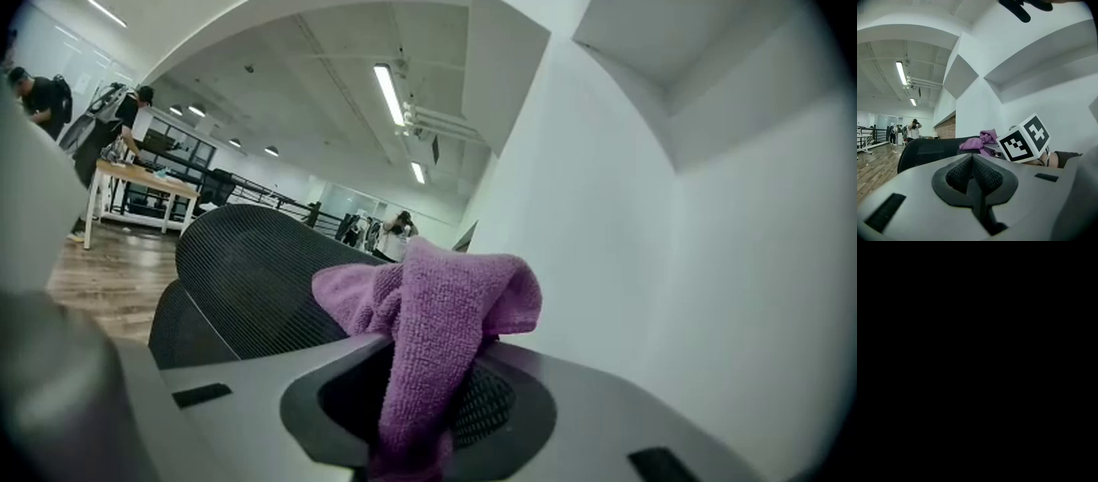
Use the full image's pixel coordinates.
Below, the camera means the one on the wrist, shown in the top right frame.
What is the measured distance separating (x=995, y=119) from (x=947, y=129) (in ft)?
5.001

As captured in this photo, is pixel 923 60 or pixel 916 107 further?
pixel 916 107

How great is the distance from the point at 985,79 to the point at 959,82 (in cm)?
22.4

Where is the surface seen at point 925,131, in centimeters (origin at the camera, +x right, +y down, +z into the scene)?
(-337.4, 74.9, 394.5)

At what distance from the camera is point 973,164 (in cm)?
9.7

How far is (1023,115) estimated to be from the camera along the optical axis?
383 millimetres

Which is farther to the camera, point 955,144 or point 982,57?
point 982,57

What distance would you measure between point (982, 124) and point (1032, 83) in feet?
1.259

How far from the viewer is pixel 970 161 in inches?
3.79

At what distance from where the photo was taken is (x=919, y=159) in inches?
6.68

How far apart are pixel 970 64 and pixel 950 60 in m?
0.300

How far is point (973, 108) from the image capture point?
460mm

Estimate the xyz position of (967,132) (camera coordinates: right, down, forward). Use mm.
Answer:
(-73, 88, 507)

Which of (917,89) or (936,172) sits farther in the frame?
(917,89)

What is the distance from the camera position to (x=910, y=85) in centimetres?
193.4

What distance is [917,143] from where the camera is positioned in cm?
19.1

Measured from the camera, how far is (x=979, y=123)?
1.323 ft
